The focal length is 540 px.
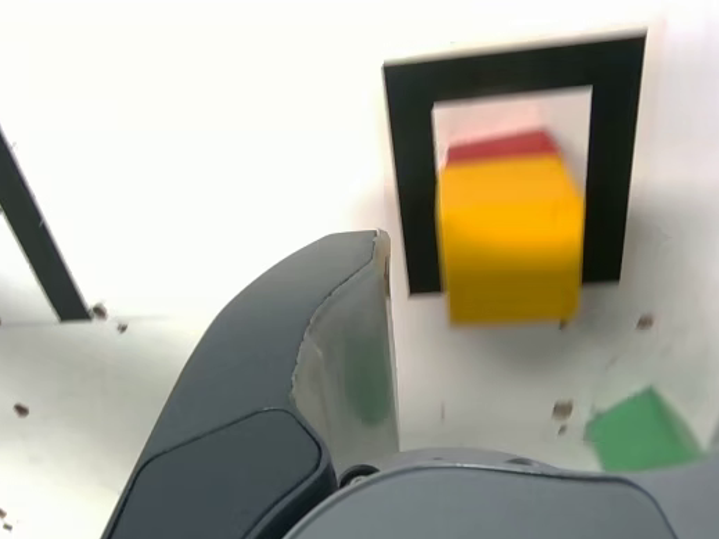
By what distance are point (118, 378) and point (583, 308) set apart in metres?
0.255

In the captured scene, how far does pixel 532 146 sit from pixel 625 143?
0.137 feet

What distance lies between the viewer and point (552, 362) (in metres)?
0.269

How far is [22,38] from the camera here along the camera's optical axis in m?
0.225

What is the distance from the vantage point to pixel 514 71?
0.207m

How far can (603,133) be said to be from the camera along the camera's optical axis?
21.3 centimetres

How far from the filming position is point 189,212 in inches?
9.99

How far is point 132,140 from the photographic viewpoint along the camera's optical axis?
0.240 metres

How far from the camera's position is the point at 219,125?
0.232 meters

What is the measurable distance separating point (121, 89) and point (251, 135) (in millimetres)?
56

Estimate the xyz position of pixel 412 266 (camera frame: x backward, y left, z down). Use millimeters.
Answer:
(-253, -25, -1)

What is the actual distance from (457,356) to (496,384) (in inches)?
1.07

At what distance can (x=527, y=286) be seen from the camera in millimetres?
165

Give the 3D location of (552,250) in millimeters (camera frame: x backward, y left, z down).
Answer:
(-158, -57, -6)

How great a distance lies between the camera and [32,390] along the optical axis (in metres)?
0.324

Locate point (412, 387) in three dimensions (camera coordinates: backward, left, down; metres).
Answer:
(-0.287, -0.028, 0.063)

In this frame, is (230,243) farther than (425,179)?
Yes

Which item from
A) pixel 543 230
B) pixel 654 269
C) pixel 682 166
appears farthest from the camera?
pixel 654 269

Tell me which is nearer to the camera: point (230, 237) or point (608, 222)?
point (608, 222)

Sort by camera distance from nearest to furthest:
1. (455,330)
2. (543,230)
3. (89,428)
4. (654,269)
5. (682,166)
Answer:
1. (543,230)
2. (682,166)
3. (654,269)
4. (455,330)
5. (89,428)

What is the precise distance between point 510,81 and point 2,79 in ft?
0.691

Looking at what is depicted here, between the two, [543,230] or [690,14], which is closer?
[543,230]

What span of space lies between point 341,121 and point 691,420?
0.778 ft
